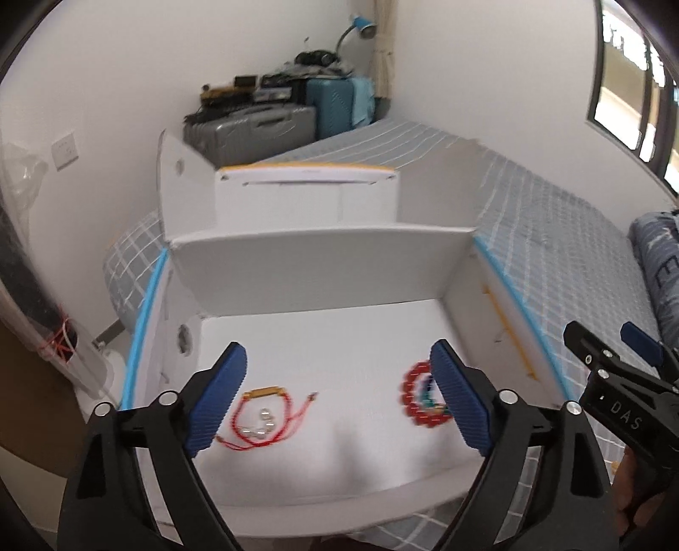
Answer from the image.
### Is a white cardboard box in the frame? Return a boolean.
True

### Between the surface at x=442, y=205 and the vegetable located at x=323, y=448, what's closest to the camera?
Can't see any vegetable

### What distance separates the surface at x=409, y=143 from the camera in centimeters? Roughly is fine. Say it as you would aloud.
Ninety-one centimetres

